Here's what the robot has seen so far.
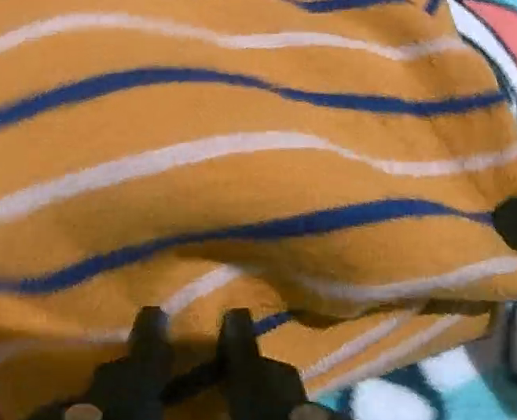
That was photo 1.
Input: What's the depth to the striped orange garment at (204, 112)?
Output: 12.1 cm.
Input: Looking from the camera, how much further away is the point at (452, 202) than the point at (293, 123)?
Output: 2.4 cm.
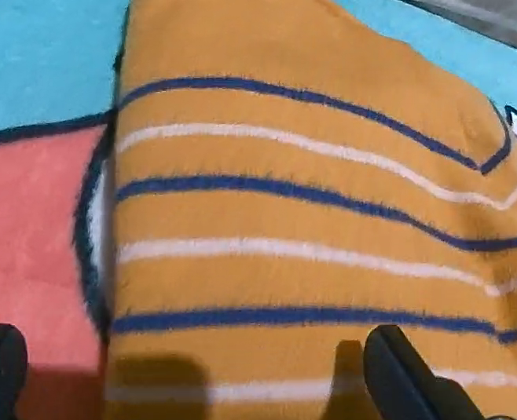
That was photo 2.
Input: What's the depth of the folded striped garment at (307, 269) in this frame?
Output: 15.1 cm.
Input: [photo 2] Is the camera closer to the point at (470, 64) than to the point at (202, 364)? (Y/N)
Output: N.
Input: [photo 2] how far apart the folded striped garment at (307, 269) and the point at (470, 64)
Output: 28.7 cm.
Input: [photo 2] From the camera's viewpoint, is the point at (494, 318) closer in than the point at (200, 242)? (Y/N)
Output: N.
